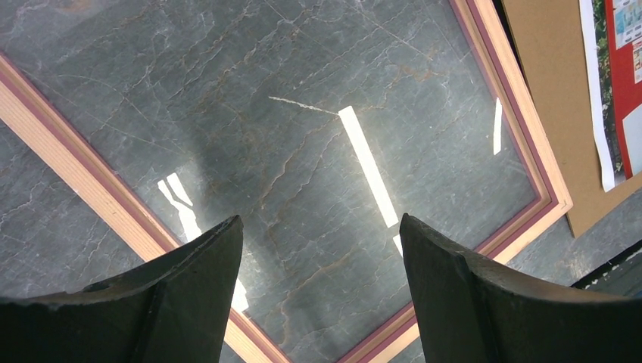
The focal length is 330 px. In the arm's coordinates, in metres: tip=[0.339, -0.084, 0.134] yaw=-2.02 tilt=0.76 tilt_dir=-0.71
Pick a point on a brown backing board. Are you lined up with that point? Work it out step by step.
Brown backing board: at (544, 23)
Where the gripper would land if lowered straight down: (287, 183)
Error right in the image ≈ 0.226 m
Error up in the image ≈ 0.135 m
Image right, in the arm's axes = (cos(yaw), sin(yaw)) = (cos(-2.02), sin(-2.02)) = (-0.434, -0.901)
Image up, in the arm's axes = (-sin(yaw), cos(yaw)) = (0.901, -0.434)
Move = error right × image right + error up × image up = 0.226 × (-0.434, -0.901) + 0.135 × (0.901, -0.434) = (0.024, -0.262) m
Target = tip + move = (0.339, -0.084) + (0.024, -0.262) = (0.363, -0.346) m
Length of the move = √(0.024² + (-0.262)²) = 0.263 m
Lined up (within 0.02 m)? 0.263 ≥ 0.02, so no
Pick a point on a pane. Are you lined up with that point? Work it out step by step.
Pane: at (204, 87)
Where the gripper would land if lowered straight down: (287, 183)
Error right in the image ≈ -0.060 m
Error up in the image ≈ 0.074 m
Image right, in the arm's axes = (cos(yaw), sin(yaw)) = (cos(-2.02), sin(-2.02)) = (-0.434, -0.901)
Image up, in the arm's axes = (-sin(yaw), cos(yaw)) = (0.901, -0.434)
Move = error right × image right + error up × image up = -0.060 × (-0.434, -0.901) + 0.074 × (0.901, -0.434) = (0.093, 0.022) m
Target = tip + move = (0.339, -0.084) + (0.093, 0.022) = (0.432, -0.062) m
Length of the move = √(0.093² + 0.022²) = 0.096 m
Lined up (within 0.02 m)? 0.096 ≥ 0.02, so no
